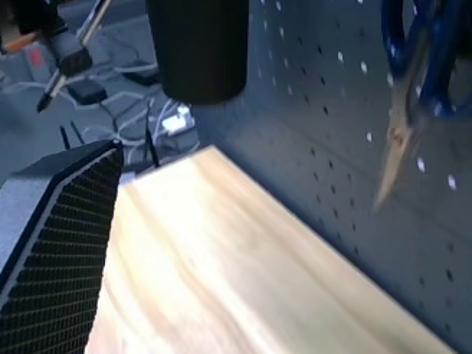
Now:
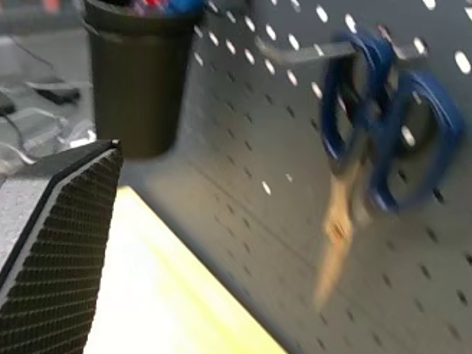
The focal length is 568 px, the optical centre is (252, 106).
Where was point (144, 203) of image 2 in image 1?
[227, 159]
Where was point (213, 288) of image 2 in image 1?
[303, 236]
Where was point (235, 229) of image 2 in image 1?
[318, 172]
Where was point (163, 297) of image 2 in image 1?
[253, 248]
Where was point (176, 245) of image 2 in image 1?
[262, 198]
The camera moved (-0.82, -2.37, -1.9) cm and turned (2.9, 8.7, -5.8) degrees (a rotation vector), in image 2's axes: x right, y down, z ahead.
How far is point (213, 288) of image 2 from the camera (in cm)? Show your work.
Same point in image 1: (303, 236)
Lens distortion: small
With the camera's turn undone = (303, 236) rotated by (-2.9, -8.7, 5.8) degrees = (202, 267)
Parallax in y = 267 - 288 = -21 px
Pixels from centre = 267 - 106 = 161 px
Depth = (focal length × move down - pixels from centre × move ahead) / parallax = (568 × (-2.37) - 161 × (-1.9)) / (-21) = (-1346.16 - (-305.9)) / (-21) = -1040.26 / (-21) = 49.5 cm
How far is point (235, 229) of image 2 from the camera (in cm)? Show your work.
Same point in image 1: (318, 172)
Lens distortion: small
With the camera's turn undone = (318, 172) rotated by (-2.9, -8.7, 5.8) degrees = (223, 203)
Parallax in y = 203 - 229 = -26 px
Pixels from centre = 203 - 106 = 97 px
Depth = (focal length × move down - pixels from centre × move ahead) / parallax = (568 × (-2.37) - 97 × (-1.9)) / (-26) = (-1346.16 - (-184.3)) / (-26) = -1161.86 / (-26) = 44.7 cm
